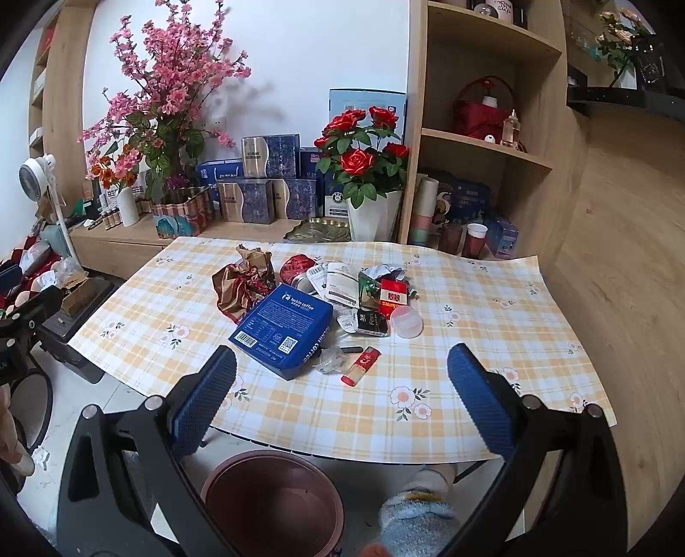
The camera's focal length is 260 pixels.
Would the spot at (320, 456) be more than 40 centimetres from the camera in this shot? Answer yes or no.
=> No
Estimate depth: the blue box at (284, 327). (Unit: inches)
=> 16.5 inches from the camera.
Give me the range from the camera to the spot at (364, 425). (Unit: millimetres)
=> Approximately 328 millimetres.
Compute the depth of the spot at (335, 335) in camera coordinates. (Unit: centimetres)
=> Close to 46.2 centimetres.
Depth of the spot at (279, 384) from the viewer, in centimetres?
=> Looks like 37.9 centimetres.
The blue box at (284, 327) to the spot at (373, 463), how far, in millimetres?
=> Close to 252 millimetres.
